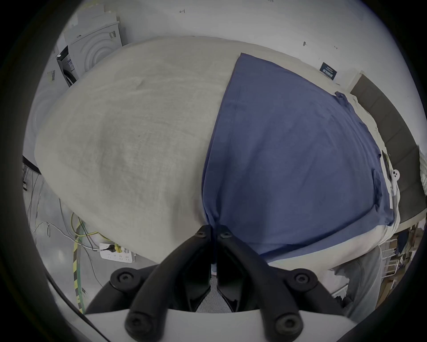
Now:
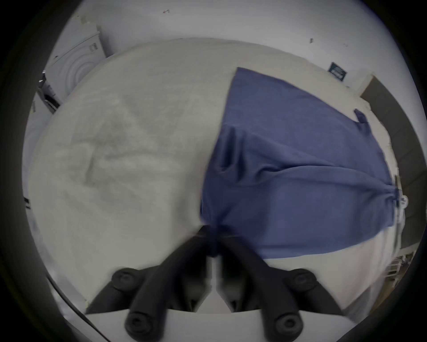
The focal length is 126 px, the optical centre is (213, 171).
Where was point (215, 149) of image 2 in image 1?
[231, 78]
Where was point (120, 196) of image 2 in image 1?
[171, 90]
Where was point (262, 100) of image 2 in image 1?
[257, 68]
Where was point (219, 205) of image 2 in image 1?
[236, 93]
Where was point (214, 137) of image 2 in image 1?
[230, 75]
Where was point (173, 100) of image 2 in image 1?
[203, 62]
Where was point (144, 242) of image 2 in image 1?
[187, 105]
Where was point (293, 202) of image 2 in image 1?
[278, 103]
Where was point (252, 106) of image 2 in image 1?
[251, 69]
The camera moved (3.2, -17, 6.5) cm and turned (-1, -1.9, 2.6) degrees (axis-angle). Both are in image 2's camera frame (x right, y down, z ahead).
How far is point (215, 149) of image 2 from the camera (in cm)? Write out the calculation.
Same point in image 1: (231, 78)
Lens distortion: too large to triangulate
Estimated depth ≈ 14.1 cm
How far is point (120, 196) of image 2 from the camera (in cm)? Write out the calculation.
Same point in image 1: (171, 90)
Lens distortion: too large to triangulate
Estimated depth ≈ 11.7 cm
